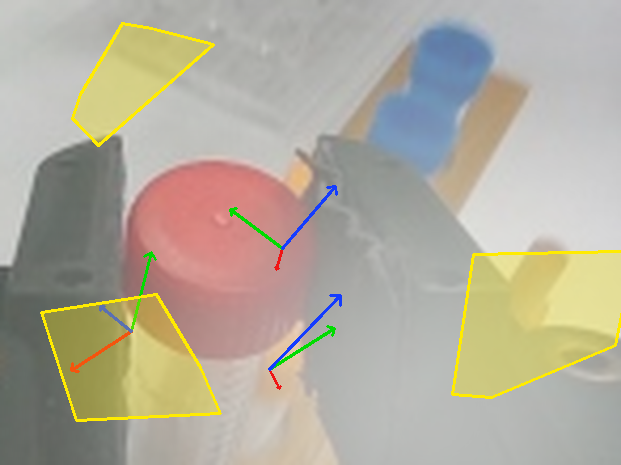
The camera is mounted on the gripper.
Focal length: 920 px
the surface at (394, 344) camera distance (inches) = 3
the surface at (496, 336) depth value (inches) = 3
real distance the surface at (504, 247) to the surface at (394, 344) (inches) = 11
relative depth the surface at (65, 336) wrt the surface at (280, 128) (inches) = -11
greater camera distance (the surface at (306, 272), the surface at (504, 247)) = surface at (504, 247)
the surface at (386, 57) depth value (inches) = 16
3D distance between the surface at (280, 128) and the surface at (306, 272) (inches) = 11
